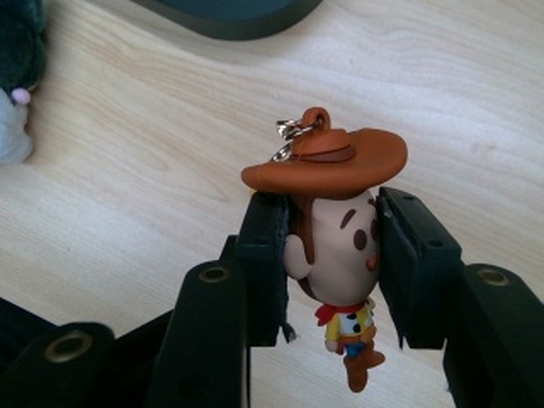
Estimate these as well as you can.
How far does the camera sit from the point at (104, 172)? Estimated at 272 mm.
Distance of the point at (480, 36) relative to the point at (393, 276)? That's roughly 238 mm.
Hey, which is nearer the camera, the point at (497, 33) or the point at (393, 276)? The point at (393, 276) is closer to the camera.
Depth of the point at (305, 87) from the viewer? 256 mm from the camera.
the depth at the point at (541, 50)? Approximately 240 mm.
